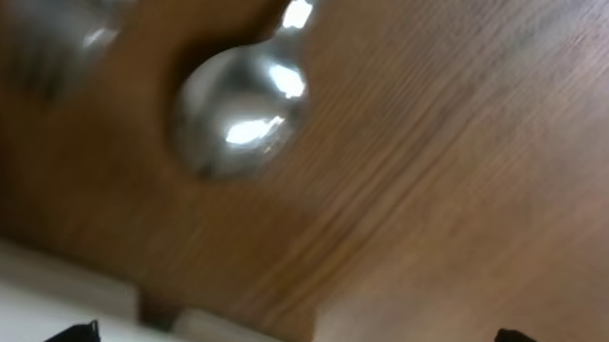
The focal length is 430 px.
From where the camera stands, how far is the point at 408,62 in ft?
0.503

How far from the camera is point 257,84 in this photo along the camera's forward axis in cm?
14.8

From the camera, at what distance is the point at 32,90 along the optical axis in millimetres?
142

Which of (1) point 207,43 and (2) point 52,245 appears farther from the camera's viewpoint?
(2) point 52,245

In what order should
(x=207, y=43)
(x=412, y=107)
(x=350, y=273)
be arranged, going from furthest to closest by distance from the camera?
(x=350, y=273) → (x=412, y=107) → (x=207, y=43)

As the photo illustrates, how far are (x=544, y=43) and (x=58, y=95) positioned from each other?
0.169 metres

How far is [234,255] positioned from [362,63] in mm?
96

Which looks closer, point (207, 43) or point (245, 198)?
point (207, 43)

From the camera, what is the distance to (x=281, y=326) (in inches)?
8.42

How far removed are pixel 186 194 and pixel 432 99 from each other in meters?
0.100

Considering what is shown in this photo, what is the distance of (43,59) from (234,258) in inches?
4.11

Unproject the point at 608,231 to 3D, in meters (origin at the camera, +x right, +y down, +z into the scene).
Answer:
(0.144, 0.029, 0.207)

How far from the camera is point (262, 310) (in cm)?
20.7

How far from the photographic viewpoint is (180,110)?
150mm

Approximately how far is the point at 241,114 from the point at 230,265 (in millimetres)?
73

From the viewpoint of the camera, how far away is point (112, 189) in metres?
0.164

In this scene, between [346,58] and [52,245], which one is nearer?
[346,58]

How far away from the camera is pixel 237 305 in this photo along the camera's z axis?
0.665 feet

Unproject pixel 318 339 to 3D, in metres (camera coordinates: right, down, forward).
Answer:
(0.007, 0.088, 0.222)

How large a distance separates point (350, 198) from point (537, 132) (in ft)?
0.257

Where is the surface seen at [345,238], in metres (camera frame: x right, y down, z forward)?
(0.018, 0.030, 0.189)

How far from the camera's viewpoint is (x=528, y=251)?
0.207 metres

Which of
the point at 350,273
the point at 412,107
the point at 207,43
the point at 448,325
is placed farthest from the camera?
the point at 448,325
